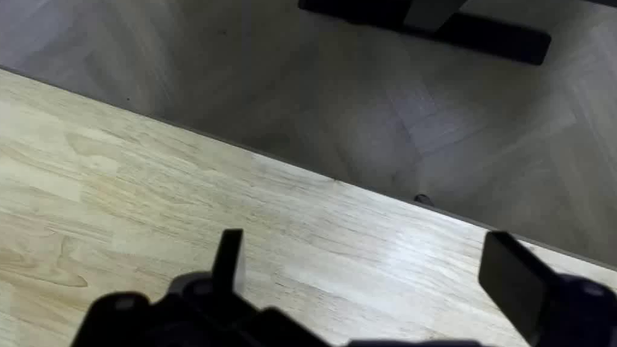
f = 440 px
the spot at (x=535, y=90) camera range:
114.6 centimetres.
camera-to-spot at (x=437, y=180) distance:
121.0 centimetres.
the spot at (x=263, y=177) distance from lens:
53.2 centimetres.
